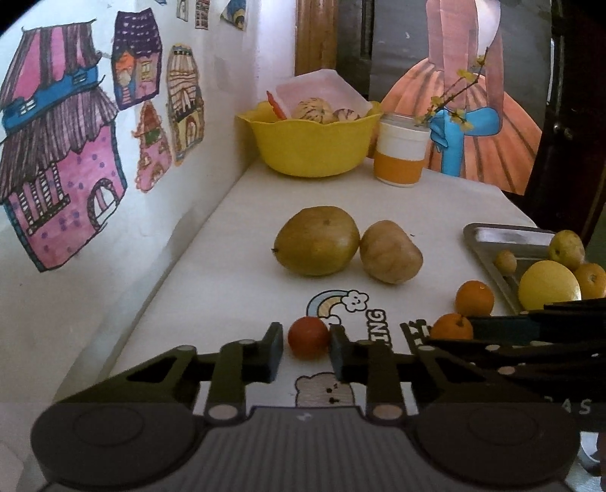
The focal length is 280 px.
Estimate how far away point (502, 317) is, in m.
0.144
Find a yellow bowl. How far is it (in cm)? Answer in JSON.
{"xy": [295, 147], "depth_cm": 34.5}
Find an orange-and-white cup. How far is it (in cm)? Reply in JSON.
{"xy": [402, 142], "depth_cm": 36.4}
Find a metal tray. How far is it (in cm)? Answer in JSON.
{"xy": [529, 243], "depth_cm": 28.3}
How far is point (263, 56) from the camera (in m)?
0.419
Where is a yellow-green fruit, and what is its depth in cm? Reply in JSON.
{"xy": [318, 241], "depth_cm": 19.6}
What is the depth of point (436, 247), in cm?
27.3
